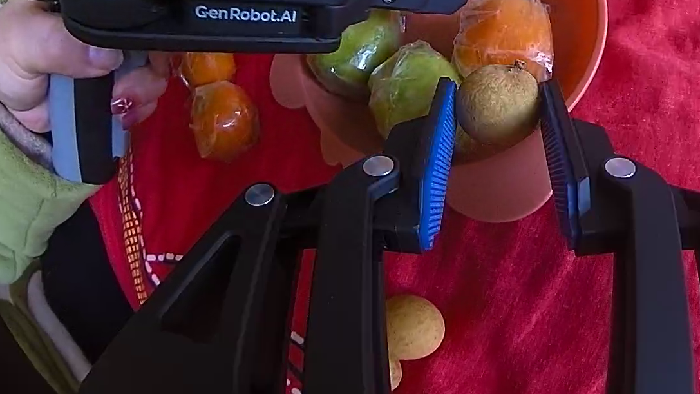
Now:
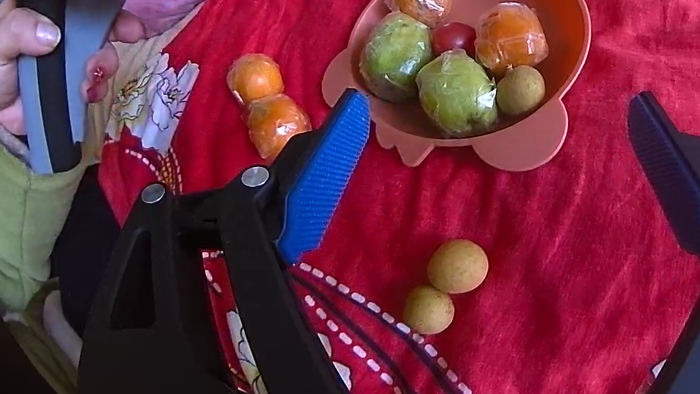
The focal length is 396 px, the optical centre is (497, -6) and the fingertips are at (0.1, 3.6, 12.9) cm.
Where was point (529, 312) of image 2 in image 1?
[492, 389]
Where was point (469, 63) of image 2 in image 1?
[435, 62]
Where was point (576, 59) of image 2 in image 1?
[586, 61]
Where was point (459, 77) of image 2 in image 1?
[416, 83]
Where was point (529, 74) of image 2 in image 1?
[514, 85]
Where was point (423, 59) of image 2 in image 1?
[383, 52]
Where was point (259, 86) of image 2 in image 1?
[206, 68]
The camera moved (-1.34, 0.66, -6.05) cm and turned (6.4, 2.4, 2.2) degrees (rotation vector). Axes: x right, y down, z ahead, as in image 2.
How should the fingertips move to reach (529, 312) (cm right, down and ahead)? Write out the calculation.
Same point in image 1: (492, 389)
Lens distortion: too large to triangulate
Depth ≈ 12.5 cm
Right of the camera ≈ 1.4 cm
Down from the camera ≈ 13.2 cm
From the fingertips = (right, down, depth) - fingertips = (1.4, 13.2, 12.5) - (0.1, 3.6, 12.9) = (1.3, 9.6, -0.4) cm
Between the fingers? no
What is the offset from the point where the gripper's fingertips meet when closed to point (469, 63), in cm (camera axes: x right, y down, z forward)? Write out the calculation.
Same point in image 1: (435, 62)
Lens distortion: small
Without the rotation = (435, 62) rotated by (-6.4, -2.4, -2.2) degrees = (420, 112)
Disparity in x = 420 - 469 = -49 px
Pixels from centre = 420 - 497 = -77 px
Depth = (focal length × move right - pixels from centre × move ahead) / disparity = (396 × (-1.34) - (-77) × (-6.05)) / (-49) = (-530.64 - 465.85) / (-49) = -996.49 / (-49) = 20.3 cm
Right of the camera = (x - centre x) × depth / focal length = (469 - 497) × 20.3 / 396 = -1.4 cm
Down from the camera = (y - centre y) × depth / focal length = (63 - (-6)) × 20.3 / 396 = 3.5 cm
From the fingertips = (right, down, depth) - fingertips = (-1.4, 3.5, 20.3) - (0.1, 3.6, 12.9) = (-1.5, -0.1, 7.4) cm
Between the fingers? no
